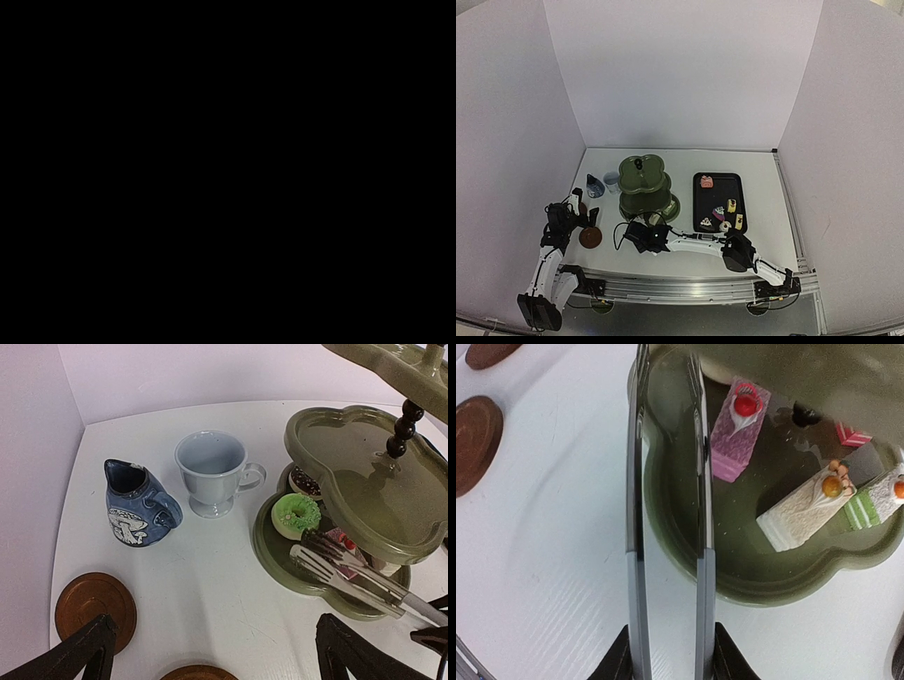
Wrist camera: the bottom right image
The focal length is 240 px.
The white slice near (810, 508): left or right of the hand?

right

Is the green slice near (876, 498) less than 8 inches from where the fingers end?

Yes.

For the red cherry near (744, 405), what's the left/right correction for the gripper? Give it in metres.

0.043 metres to the right.

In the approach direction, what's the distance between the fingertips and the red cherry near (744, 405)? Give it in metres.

Roughly 0.083 metres.

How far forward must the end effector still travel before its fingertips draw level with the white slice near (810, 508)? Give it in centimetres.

Close to 5.2 centimetres.

